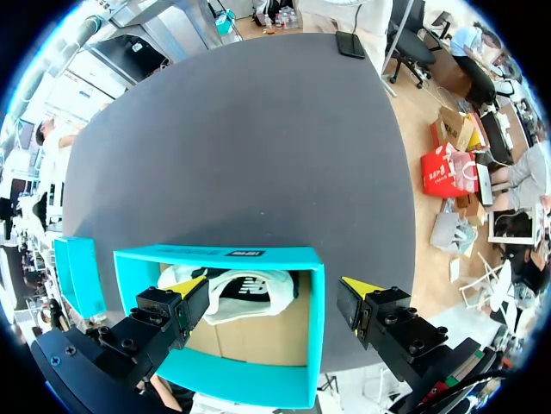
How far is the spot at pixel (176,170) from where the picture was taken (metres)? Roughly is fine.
Roughly 0.39 m

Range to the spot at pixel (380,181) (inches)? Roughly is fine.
Roughly 13 in

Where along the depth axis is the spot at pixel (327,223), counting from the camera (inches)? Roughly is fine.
Roughly 13 in

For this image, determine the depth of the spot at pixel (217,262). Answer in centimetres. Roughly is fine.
Roughly 21 cm

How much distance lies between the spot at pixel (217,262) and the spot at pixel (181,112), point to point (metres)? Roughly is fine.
Roughly 0.42 m

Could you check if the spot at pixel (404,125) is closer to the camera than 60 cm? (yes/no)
No

